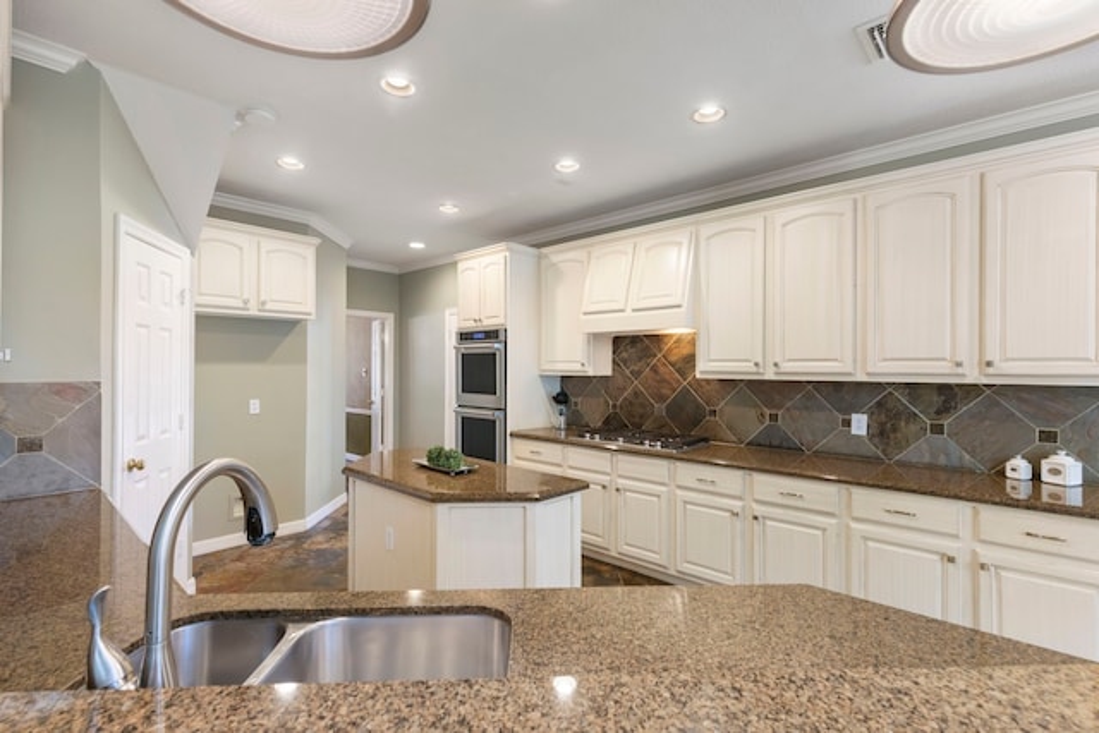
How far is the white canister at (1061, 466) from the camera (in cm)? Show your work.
Edges: (1039, 468), (1083, 468)
Real size ≈ 20.0 cm
Size in pixels = 1083 - 1039 = 44 px
Focal length ≈ 520 px
Depth = focal length · real size / size in pixels = 520 · 20.0 / 44 = 236.4 cm
